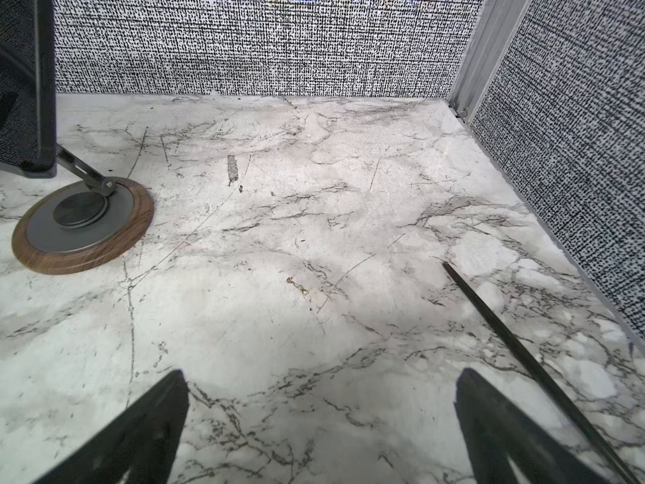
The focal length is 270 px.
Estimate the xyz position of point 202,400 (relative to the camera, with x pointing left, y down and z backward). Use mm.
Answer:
(66, 81, -151)

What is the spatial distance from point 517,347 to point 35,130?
0.31m

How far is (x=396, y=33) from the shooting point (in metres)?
0.37

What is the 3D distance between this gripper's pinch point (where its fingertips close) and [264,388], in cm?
7.6

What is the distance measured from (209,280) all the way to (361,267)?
11.3 centimetres

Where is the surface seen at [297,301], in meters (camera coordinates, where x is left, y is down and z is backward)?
(0.018, 0.038, -0.191)

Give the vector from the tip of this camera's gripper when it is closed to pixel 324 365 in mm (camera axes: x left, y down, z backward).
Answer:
(-3, 23, -72)

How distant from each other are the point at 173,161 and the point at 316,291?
7.71 inches

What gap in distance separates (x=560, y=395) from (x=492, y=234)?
120 mm

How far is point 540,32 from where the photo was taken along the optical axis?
0.32 m

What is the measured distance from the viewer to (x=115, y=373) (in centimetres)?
15.4

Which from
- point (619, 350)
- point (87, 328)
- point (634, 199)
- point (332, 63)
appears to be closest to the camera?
point (87, 328)

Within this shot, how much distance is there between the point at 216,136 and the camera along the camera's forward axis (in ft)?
0.98

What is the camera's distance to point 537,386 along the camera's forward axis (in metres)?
0.17

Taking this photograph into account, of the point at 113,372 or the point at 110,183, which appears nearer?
the point at 113,372

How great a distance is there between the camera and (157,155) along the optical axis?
10.74 inches

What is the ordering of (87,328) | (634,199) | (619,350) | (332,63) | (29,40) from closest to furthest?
(29,40)
(87,328)
(619,350)
(634,199)
(332,63)

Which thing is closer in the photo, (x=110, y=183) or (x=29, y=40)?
(x=29, y=40)

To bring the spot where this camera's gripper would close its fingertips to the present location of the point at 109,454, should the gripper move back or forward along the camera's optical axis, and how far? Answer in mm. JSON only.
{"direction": "back", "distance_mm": 33}

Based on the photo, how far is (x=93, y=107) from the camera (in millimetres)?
315

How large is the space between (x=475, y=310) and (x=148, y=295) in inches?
9.02

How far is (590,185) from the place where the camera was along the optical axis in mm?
277

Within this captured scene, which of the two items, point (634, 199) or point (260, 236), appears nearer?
point (260, 236)

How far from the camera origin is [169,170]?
10.27 inches

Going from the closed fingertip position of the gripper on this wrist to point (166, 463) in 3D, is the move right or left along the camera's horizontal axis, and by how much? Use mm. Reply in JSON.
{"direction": "left", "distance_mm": 45}

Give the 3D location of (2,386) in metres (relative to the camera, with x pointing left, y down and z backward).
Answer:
(0.172, 0.073, -0.146)

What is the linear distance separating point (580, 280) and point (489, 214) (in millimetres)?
81
